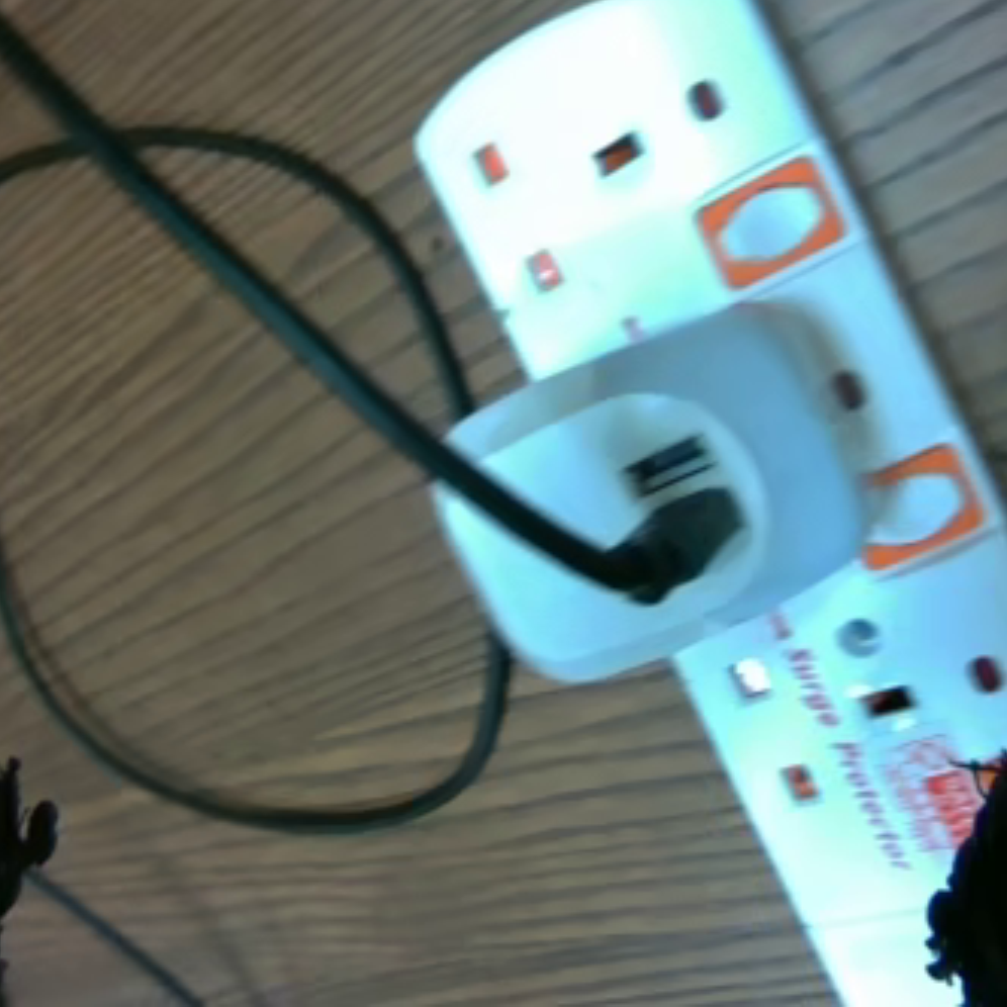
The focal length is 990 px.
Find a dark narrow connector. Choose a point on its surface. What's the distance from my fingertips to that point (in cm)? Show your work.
Where the fingertips would meet: at (499, 818), depth ~ 9.5 cm
Dark narrow connector: at (687, 526), depth ~ 13.7 cm
Ahead = object depth - fingertip depth = 13.7 - 9.5 = 4.2 cm
Right of the fingertips ~ 2.6 cm
Down from the fingertips ~ -2.5 cm
Distance = sqrt(ahead**2 + right**2 + down**2) = sqrt(4.2**2 + 2.6**2 + (-2.5)**2) = 5.5 cm
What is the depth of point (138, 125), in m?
0.249
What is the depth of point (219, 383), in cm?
25.8
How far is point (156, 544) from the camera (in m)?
0.284
